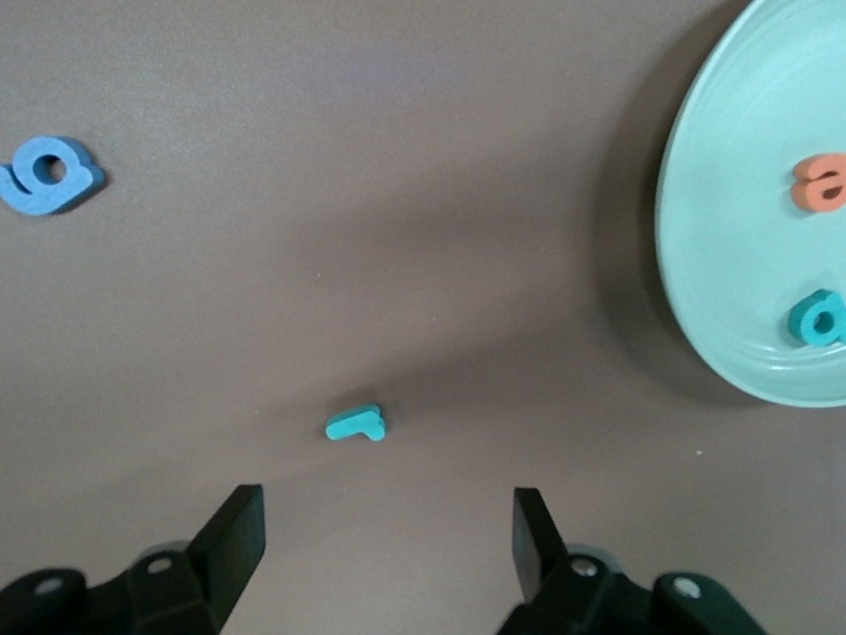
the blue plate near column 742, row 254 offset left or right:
6.2 in to the right
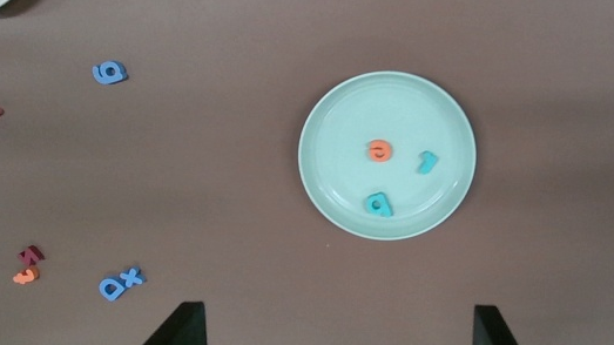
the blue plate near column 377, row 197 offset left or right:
0.7 in to the right
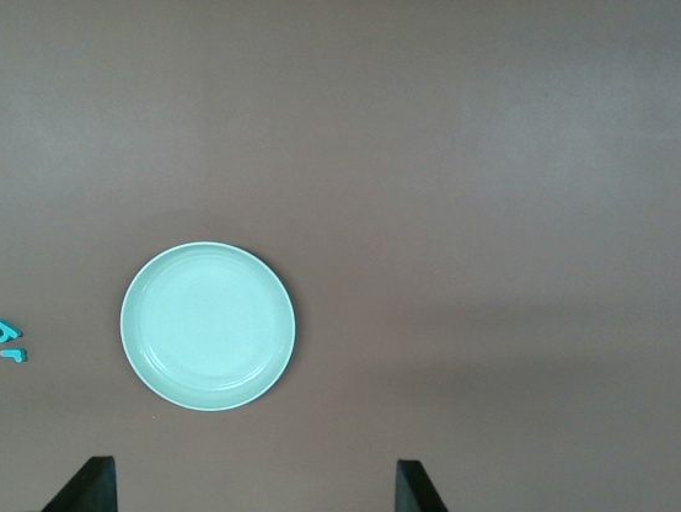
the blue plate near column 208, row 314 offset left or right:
3.3 in to the left
